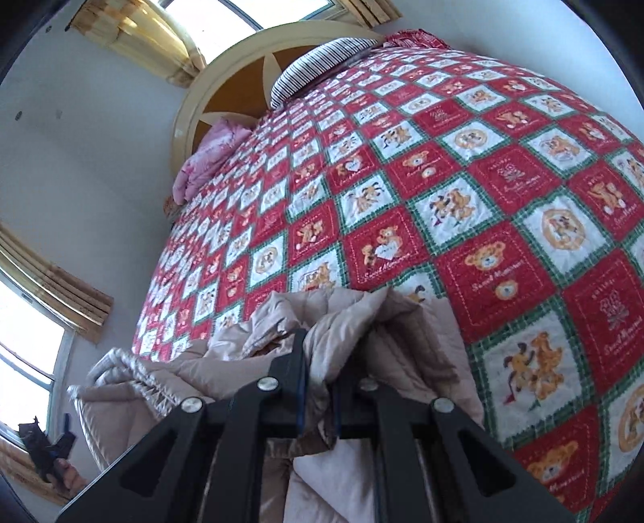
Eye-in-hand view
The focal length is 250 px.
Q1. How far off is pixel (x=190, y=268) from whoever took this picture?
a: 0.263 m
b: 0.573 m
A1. b

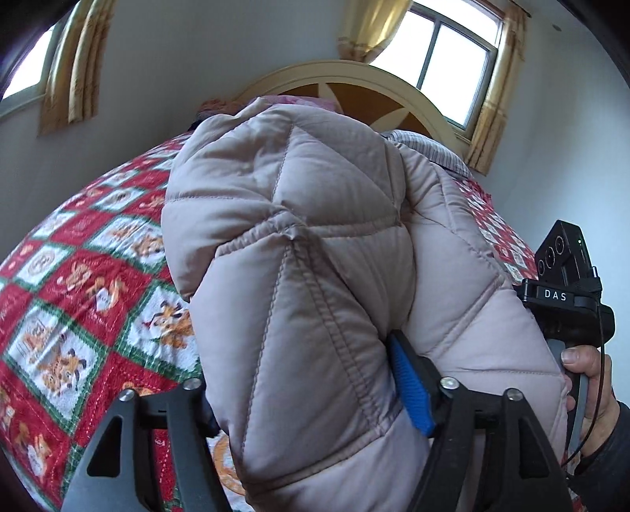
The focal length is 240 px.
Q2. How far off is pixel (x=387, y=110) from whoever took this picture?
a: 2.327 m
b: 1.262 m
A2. b

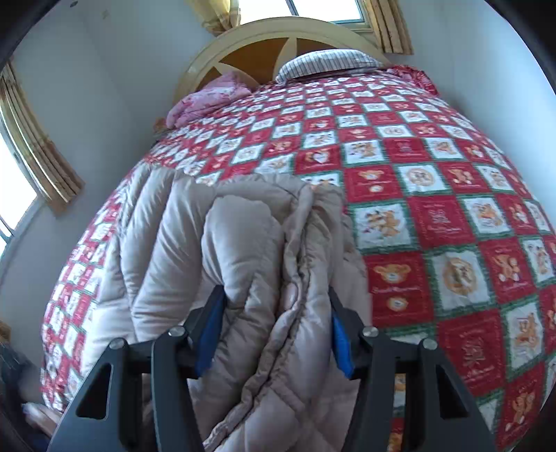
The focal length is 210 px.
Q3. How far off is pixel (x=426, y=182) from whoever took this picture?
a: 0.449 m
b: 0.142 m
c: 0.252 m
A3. c

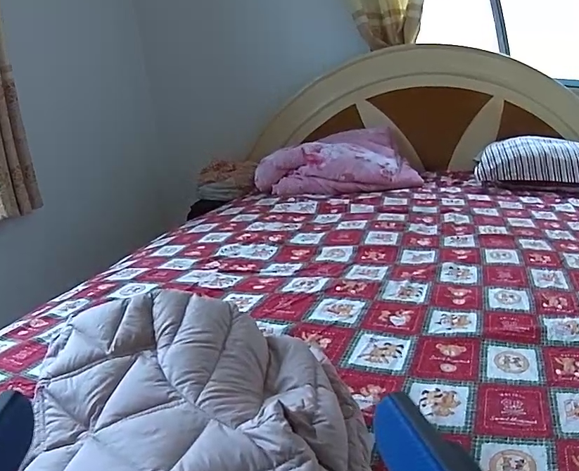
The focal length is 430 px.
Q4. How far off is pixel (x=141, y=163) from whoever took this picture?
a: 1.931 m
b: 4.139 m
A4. a

